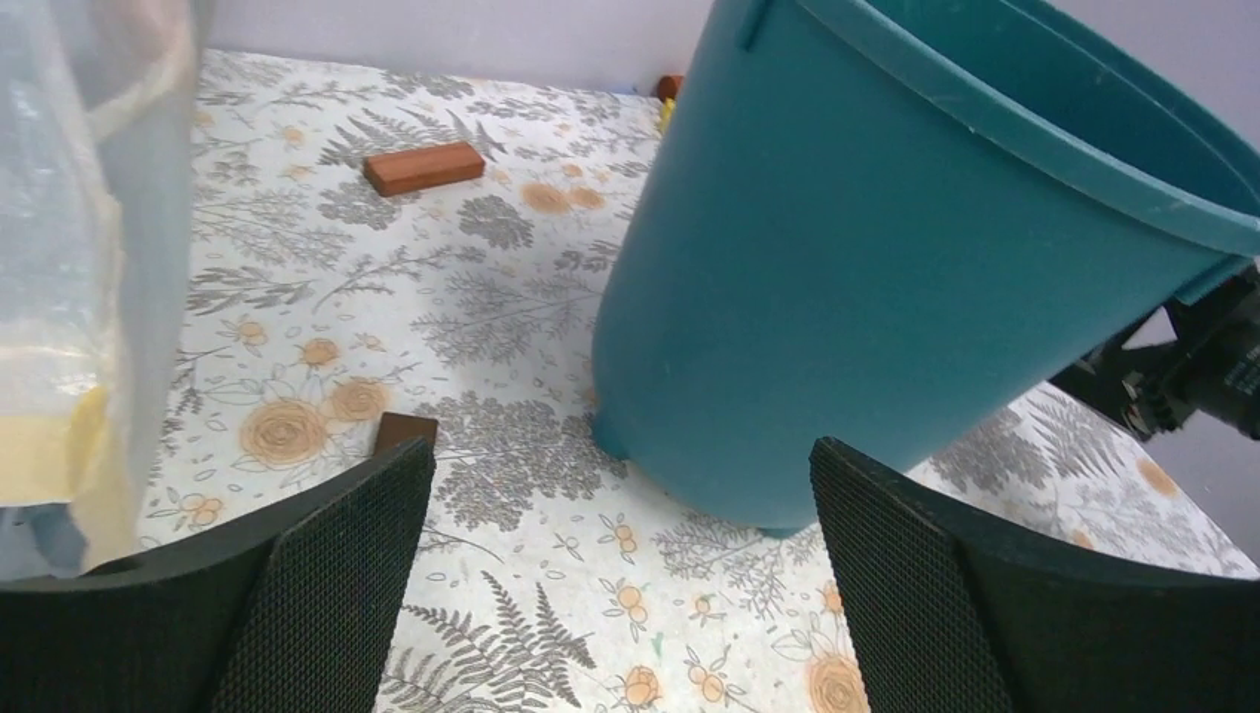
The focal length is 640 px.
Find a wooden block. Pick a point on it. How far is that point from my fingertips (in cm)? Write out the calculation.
Where the fingertips would meet: at (623, 443), depth ~ 14.9 cm
Wooden block: at (404, 171), depth ~ 46.9 cm
Ahead = object depth - fingertip depth = 46.9 - 14.9 = 32.0 cm
Right of the fingertips ~ -16.6 cm
Down from the fingertips ~ -16.0 cm
Total distance = sqrt(ahead**2 + right**2 + down**2) = sqrt(32.0**2 + (-16.6)**2 + (-16.0)**2) = 39.4 cm
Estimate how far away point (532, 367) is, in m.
0.413
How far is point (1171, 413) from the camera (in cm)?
39.0
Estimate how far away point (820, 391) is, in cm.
26.2
